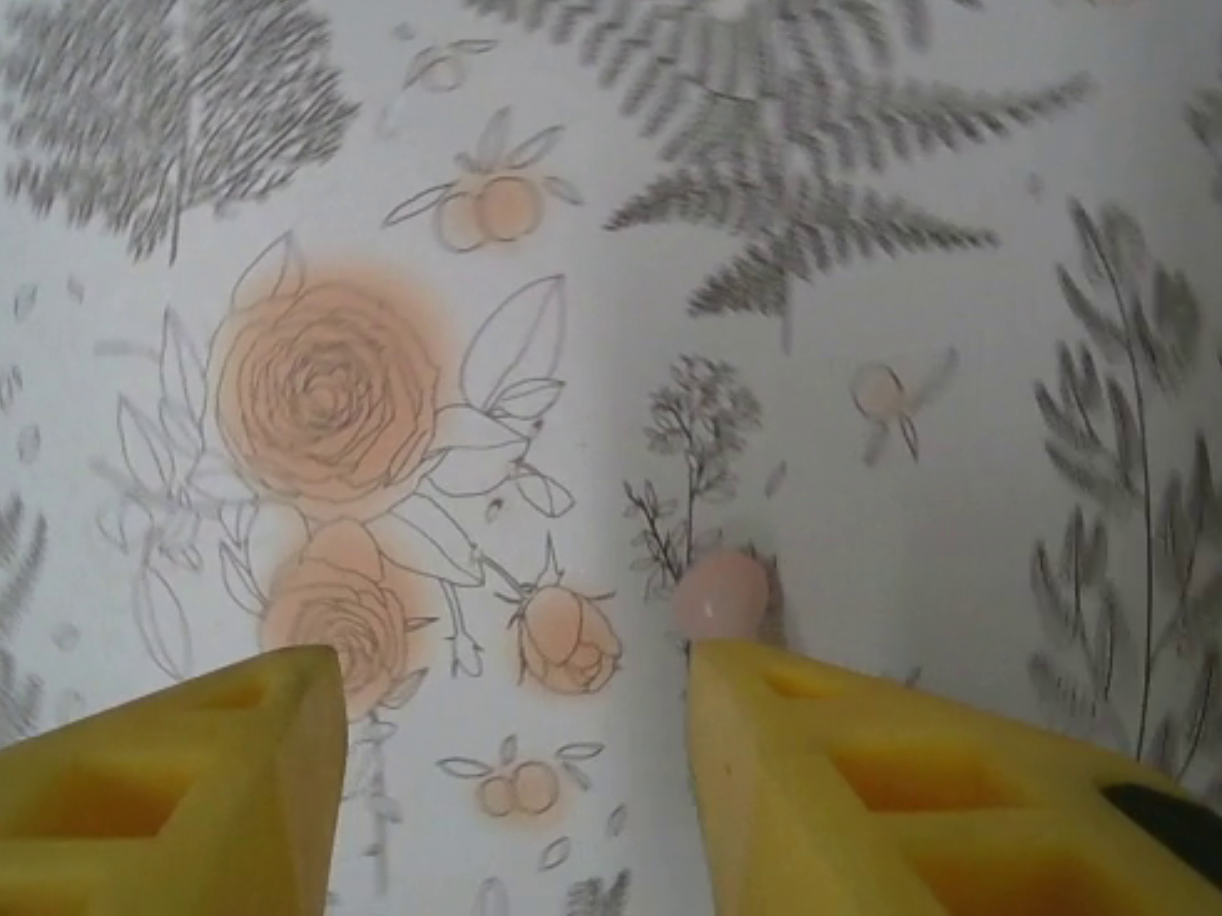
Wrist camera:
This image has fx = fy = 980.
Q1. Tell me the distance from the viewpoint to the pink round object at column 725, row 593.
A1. The depth is 158 millimetres.

